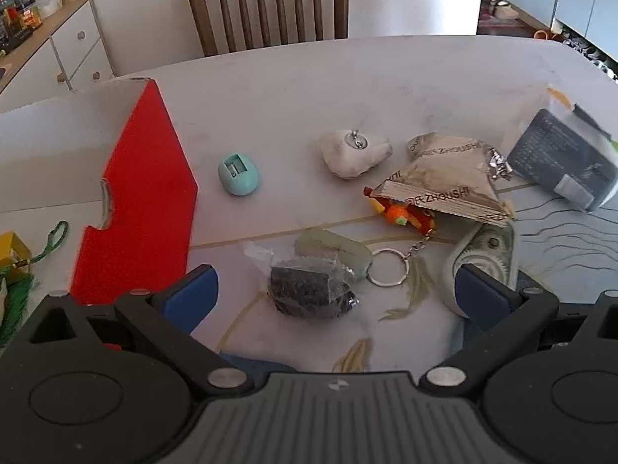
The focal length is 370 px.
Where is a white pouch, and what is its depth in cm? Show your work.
Pixel: (354, 152)
Edges: (324, 161), (386, 140)
Size in pixels = sqrt((386 - 324)^2 + (161 - 140)^2) = 65 px
True size ≈ 5.3 cm
Distance from the camera = focal length * true size / size in pixels = 370 * 5.3 / 65 = 30.2 cm
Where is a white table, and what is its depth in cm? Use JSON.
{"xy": [391, 76], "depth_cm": 41.1}
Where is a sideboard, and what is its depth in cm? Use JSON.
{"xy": [43, 46], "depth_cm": 60.5}
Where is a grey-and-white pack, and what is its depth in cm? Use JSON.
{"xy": [565, 158], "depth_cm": 26.4}
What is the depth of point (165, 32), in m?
1.01
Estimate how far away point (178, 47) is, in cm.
105.6
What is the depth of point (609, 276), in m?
0.22
